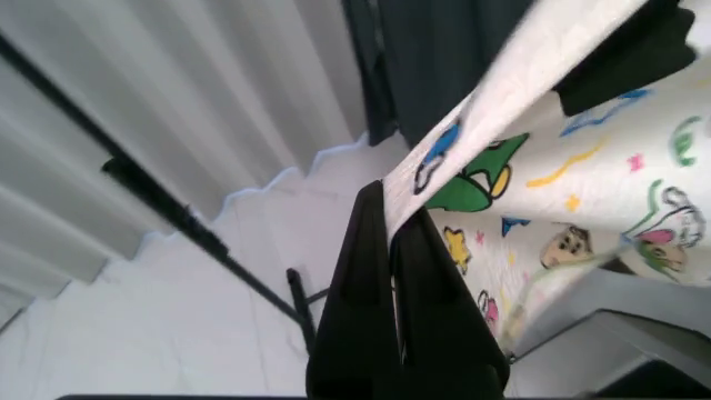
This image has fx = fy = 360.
The range from the camera to pixel [627, 367] is 61.2 centimetres.
The camera sees pixel [227, 213] at a depth of 145.1 centimetres.
As far as I can tell, pixel [426, 100] is 73.6 centimetres from the camera.
Relative to the camera, pixel [190, 66] sits at a depth of 105.7 centimetres.
Comparing pixel [189, 327] with pixel [144, 230], the object at greater depth is pixel [144, 230].
Pixel [227, 271] lies at roughly 127.8 centimetres from the camera.
